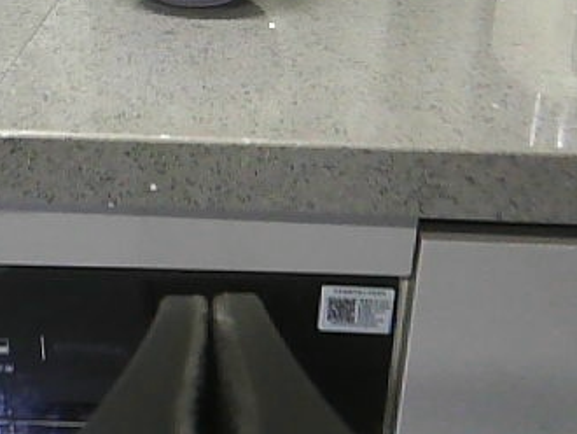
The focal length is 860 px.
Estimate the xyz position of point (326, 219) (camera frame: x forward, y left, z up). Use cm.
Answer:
(44.7, -1.9, -0.1)

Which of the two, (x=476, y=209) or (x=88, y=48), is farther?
(x=88, y=48)

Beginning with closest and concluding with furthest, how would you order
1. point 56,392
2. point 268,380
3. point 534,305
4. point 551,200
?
point 268,380 < point 551,200 < point 534,305 < point 56,392

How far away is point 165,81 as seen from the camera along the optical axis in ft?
1.507

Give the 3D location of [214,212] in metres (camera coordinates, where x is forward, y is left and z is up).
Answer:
(0.437, 0.037, 0.002)

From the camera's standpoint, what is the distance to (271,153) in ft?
1.353

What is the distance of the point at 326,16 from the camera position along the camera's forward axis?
0.571 meters

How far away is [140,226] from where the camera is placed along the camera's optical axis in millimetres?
443

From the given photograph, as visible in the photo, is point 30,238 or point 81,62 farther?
point 81,62

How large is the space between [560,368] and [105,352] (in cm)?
24.9

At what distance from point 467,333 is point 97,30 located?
27.9cm

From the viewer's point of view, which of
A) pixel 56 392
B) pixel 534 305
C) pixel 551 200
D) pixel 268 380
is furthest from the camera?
pixel 56 392

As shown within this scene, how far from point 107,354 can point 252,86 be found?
17.3 cm

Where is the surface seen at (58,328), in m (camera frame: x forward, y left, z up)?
(0.485, 0.129, -0.062)

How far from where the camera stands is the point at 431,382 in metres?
0.502

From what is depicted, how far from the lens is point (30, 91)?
44.2 centimetres

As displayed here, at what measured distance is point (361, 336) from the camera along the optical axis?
49.2 cm

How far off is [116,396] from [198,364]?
0.011 meters

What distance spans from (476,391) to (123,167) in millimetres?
236

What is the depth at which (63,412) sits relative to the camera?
20.37 inches

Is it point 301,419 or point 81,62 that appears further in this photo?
point 81,62

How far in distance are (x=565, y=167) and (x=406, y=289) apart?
106mm

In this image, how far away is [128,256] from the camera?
0.454 metres
